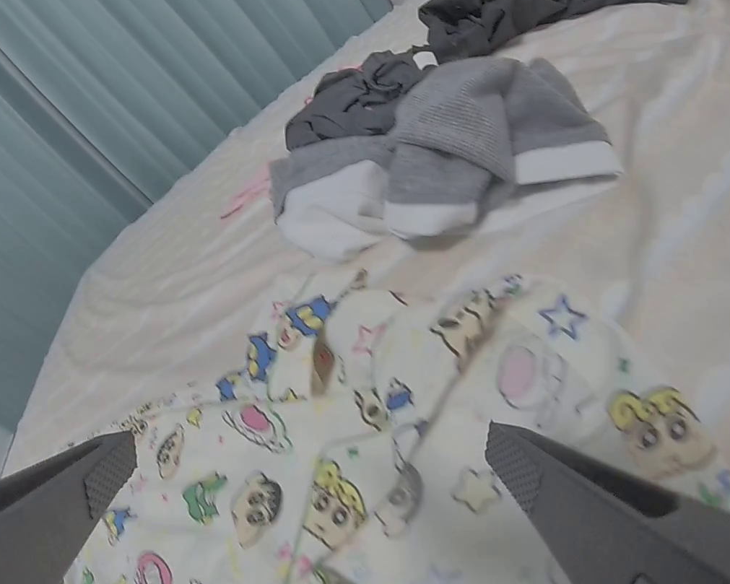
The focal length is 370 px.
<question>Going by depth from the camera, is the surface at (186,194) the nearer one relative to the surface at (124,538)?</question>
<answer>Nope</answer>
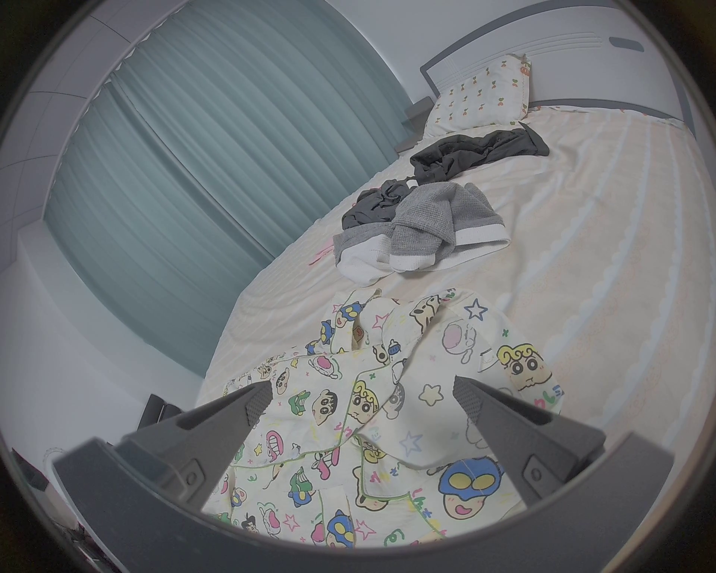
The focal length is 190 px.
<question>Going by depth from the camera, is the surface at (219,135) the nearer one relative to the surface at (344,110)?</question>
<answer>Yep</answer>
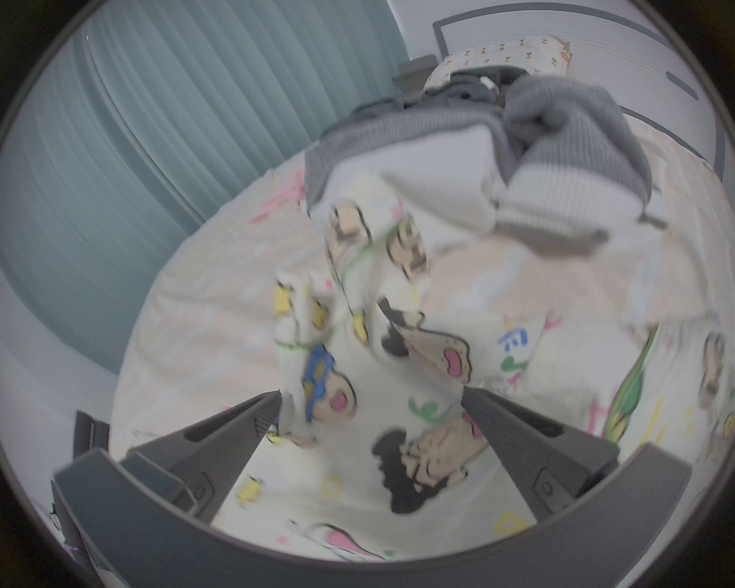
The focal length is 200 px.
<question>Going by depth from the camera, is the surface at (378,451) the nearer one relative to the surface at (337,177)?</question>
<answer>Yep</answer>
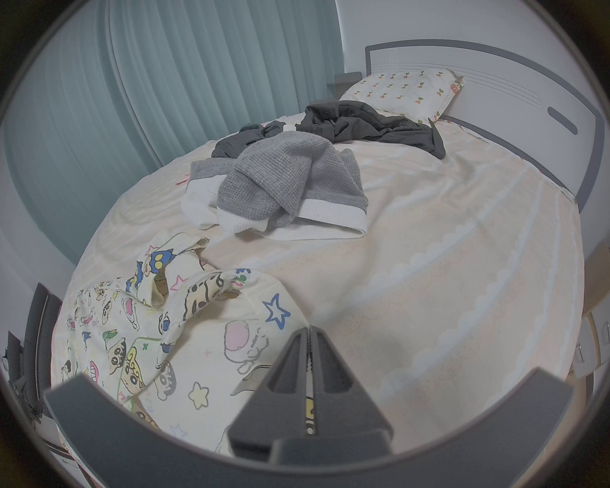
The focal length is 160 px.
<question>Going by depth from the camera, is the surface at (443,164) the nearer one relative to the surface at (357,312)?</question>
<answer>Nope</answer>
